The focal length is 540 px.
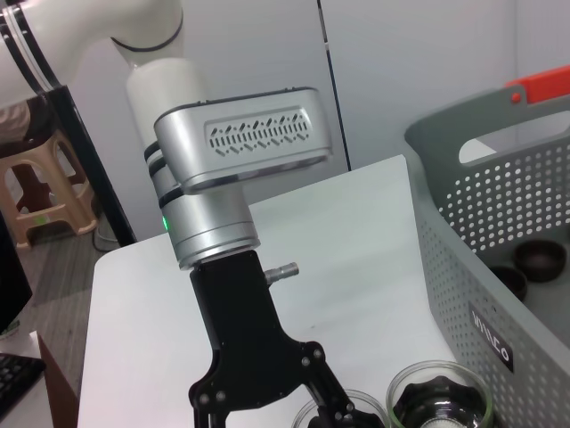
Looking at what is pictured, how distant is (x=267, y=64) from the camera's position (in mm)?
823

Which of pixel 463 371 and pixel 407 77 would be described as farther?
pixel 407 77

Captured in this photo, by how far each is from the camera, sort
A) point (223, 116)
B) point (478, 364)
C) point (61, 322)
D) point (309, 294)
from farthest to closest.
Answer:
point (61, 322), point (309, 294), point (478, 364), point (223, 116)

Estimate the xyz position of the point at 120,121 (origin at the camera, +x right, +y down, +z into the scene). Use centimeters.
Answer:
(-25.4, -14.4, 81.5)

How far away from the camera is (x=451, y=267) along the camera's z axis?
1.307 ft

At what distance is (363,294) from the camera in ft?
1.899

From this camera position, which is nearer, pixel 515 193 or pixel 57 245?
pixel 515 193

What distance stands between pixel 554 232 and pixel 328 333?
0.826 ft

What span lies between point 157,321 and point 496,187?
15.59 inches

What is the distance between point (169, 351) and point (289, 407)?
0.539 ft

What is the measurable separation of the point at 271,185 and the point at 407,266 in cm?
37.9

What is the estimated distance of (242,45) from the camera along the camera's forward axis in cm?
80.1

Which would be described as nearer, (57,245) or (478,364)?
(478,364)

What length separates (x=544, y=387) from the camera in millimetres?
309

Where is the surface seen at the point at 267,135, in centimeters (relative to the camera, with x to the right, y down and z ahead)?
(-1.3, -4.8, 31.7)

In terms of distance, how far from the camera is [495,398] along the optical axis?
0.393m

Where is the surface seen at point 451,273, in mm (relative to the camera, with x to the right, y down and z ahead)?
(120, 41, 403)

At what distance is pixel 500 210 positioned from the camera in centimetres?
53.0

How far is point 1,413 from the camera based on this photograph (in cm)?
85.5

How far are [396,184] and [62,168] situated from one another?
2.027 meters

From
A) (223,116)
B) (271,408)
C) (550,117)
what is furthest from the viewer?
(550,117)

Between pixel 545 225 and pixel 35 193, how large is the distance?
2508 mm

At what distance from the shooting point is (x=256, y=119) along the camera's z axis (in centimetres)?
31.6
